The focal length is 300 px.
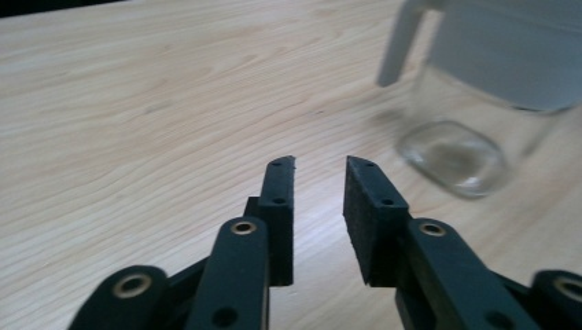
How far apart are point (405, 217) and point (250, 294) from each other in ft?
0.146

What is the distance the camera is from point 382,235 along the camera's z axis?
0.077 m

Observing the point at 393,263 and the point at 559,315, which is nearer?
the point at 559,315

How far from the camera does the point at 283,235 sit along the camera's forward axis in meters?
0.078

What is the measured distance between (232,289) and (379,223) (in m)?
0.041

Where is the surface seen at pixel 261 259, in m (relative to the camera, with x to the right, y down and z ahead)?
(-0.006, 0.019, 0.060)

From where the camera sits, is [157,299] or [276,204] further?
[276,204]

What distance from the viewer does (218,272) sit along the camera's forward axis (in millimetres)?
56

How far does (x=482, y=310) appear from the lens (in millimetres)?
48

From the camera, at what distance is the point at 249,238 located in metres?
0.066

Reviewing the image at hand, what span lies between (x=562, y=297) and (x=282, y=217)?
5.7cm

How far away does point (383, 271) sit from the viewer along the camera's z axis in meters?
0.081

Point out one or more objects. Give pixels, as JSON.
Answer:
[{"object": "glass jar", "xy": [474, 103]}]

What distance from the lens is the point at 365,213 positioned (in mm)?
83

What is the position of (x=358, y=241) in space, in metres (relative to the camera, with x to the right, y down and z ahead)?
(0.021, 0.023, 0.091)

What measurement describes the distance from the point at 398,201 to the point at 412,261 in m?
0.016

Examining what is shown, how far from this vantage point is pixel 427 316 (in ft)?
0.206
